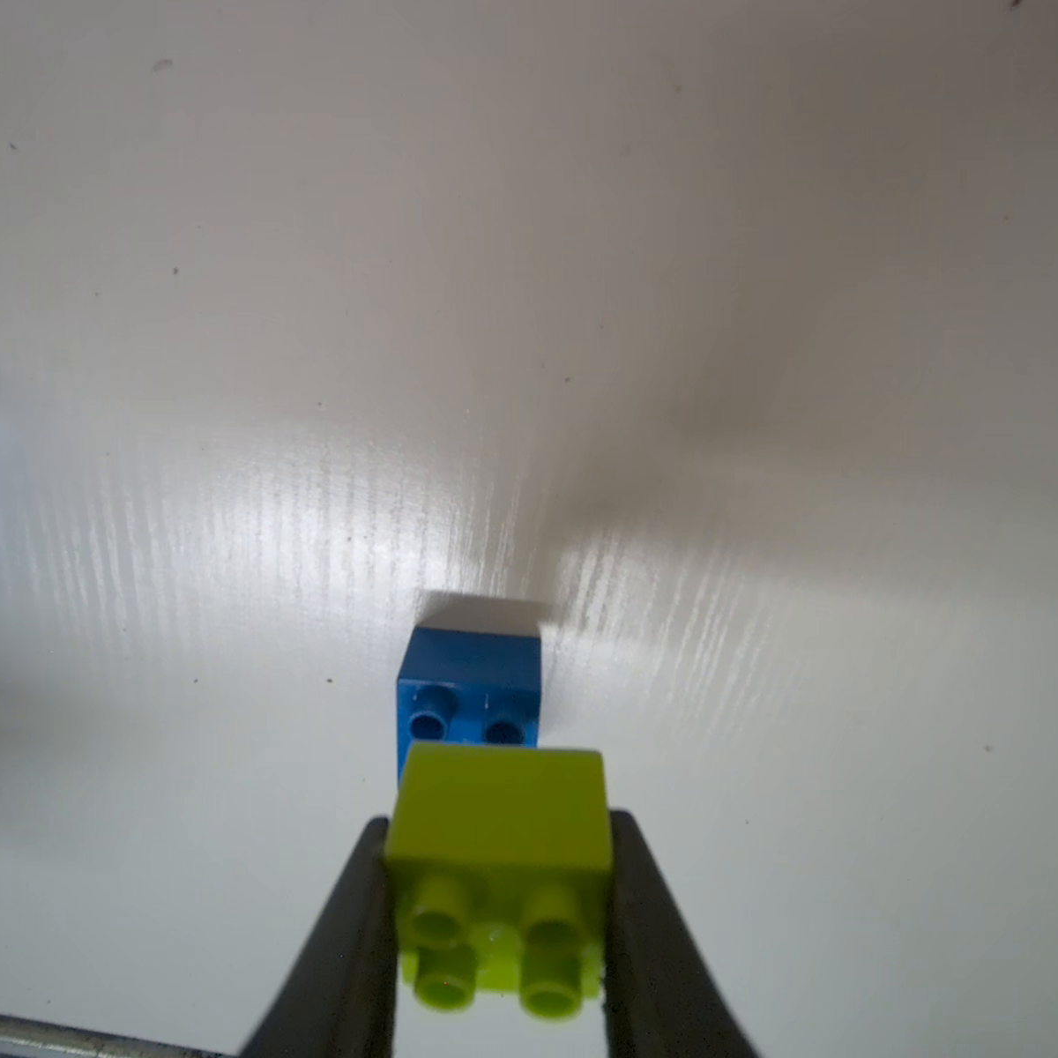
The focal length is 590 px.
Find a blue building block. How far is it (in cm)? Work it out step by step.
Location: (468, 689)
Edges: (398, 701), (540, 701)
Apparent span = 540 − 398 = 142 px
True span ≈ 3.2 cm
Depth = focal length × true span / apparent span = 590 × 3.2 / 142 = 13.3 cm
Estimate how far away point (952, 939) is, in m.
0.179
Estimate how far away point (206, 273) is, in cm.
12.0
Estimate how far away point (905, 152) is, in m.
0.111
